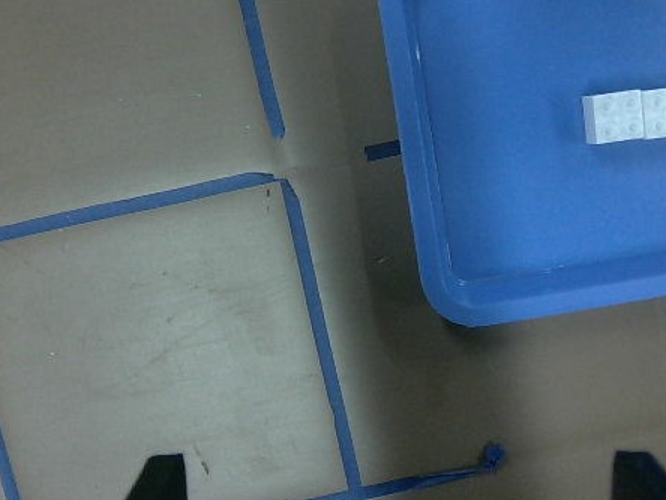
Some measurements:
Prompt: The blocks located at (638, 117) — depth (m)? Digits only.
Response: 0.450

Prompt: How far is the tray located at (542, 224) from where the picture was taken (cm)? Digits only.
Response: 48.3

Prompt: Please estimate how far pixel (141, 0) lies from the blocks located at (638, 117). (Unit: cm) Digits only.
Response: 33.6

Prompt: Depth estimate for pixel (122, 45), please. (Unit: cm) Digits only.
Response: 45.8

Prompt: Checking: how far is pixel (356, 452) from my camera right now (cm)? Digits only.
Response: 51.0

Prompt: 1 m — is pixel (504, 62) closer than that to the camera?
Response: Yes

